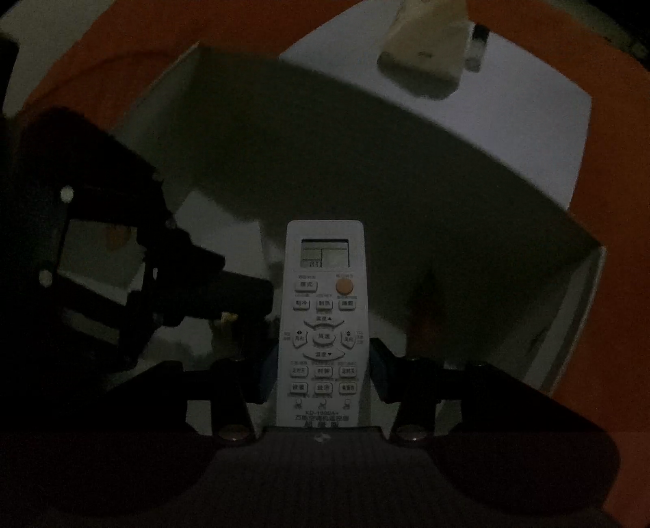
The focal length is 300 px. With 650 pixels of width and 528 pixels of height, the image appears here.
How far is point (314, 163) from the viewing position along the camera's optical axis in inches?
10.96

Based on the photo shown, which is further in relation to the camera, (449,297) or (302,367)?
(449,297)

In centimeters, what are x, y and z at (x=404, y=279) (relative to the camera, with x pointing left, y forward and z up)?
(-6.2, 24.8, -0.2)

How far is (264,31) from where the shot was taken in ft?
1.16

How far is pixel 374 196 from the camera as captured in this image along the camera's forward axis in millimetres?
265

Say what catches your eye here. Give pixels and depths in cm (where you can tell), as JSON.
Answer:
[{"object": "white remote control", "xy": [323, 320], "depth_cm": 12.8}, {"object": "open grey-white box", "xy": [585, 293]}]

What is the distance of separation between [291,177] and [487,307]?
0.22 metres

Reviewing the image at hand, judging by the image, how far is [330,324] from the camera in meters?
0.13

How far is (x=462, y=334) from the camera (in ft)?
0.77

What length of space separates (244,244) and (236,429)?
0.23 meters

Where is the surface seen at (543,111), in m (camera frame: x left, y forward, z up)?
(-0.231, 0.229, 0.179)

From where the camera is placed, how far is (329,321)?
128mm

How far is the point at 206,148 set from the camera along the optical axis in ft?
0.94

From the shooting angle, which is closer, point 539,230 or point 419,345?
point 539,230

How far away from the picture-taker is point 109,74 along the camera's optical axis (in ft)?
1.27

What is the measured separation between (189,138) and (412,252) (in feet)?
0.81

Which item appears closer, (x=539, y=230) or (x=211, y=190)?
(x=539, y=230)

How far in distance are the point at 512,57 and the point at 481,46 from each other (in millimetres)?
44
